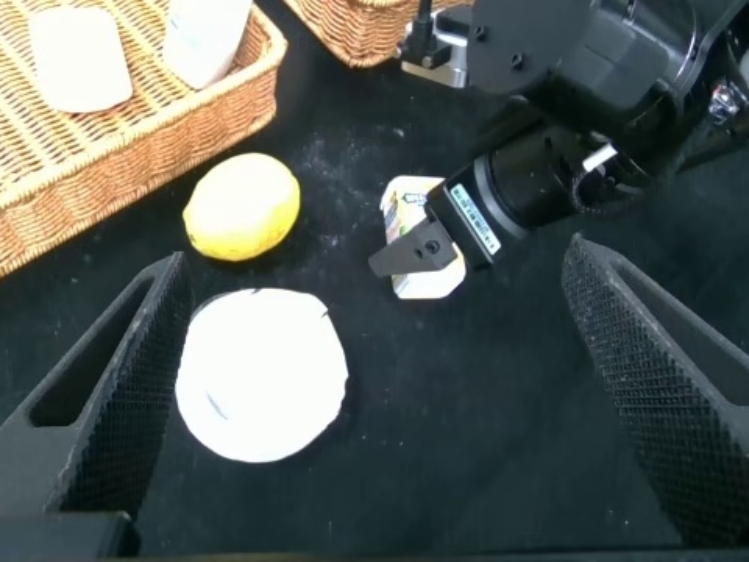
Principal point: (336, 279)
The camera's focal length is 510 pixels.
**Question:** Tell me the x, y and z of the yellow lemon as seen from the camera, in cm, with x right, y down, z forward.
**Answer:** -5.9, -4.3, 31.8

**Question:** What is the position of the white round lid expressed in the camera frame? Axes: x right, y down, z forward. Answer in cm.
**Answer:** -4.4, 5.8, 30.5

